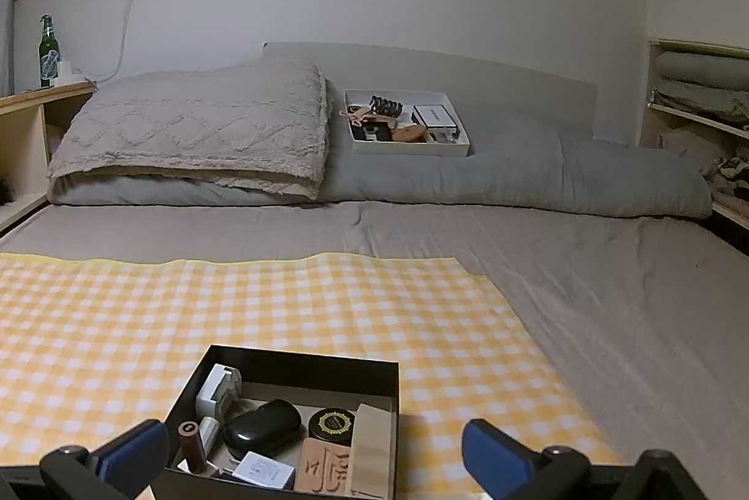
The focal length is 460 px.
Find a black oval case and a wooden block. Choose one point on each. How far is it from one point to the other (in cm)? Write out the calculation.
Black oval case: pixel (263, 424), depth ≈ 42.1 cm
Wooden block: pixel (374, 452), depth ≈ 39.5 cm
Offset across the image ≈ 10.4 cm
Depth offset = 42.1 - 39.5 = 2.6 cm
Total distance = sqrt(offset across the image^2 + depth offset^2) = sqrt(10.4^2 + 2.6^2) = 10.7 cm
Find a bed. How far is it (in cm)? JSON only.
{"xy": [585, 277], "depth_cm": 77.5}
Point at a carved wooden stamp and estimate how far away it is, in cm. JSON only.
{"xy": [325, 467], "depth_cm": 38.0}
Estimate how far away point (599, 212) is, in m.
1.100
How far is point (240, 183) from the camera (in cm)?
104.9
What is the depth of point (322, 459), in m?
0.388
